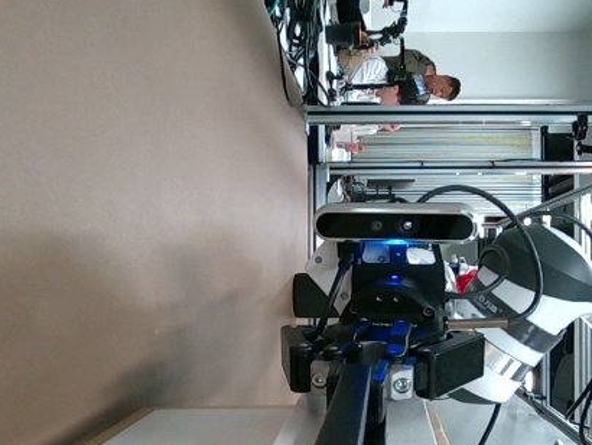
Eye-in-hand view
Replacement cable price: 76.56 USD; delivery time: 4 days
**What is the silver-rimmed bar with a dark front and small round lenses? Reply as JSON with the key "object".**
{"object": "camera"}

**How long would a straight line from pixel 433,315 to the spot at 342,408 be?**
About 159 millimetres.

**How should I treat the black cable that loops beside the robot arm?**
Don't pull or kink it

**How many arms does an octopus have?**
Eight arms

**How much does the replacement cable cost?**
The replacement cable costs 76.56 USD.

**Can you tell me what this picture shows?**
A sideways view of a white and grey robot arm with a camera and black gripper beside a plain beige surface, with people and metal framing in the background.

